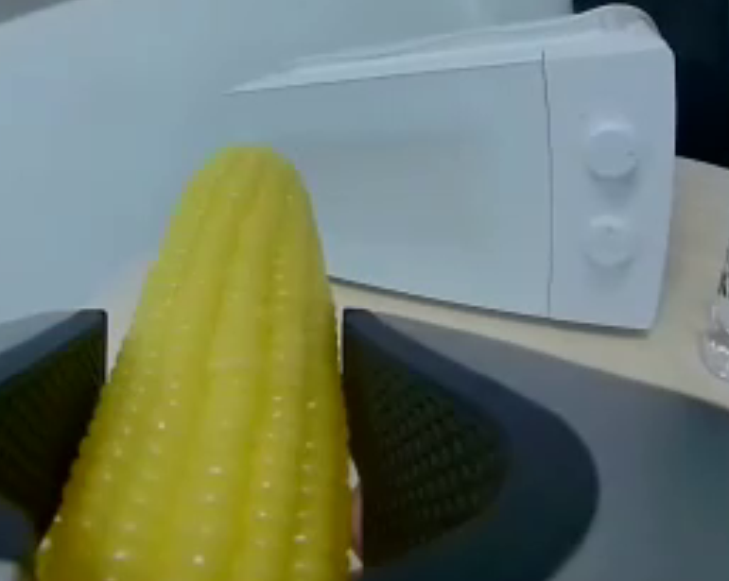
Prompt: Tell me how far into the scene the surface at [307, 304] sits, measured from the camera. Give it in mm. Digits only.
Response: 98

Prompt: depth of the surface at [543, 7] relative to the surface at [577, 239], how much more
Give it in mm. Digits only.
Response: 744

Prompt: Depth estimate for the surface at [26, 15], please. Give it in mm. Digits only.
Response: 858

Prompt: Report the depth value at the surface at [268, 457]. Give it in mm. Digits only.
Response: 74

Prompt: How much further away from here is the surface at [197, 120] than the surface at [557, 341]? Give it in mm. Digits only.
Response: 739

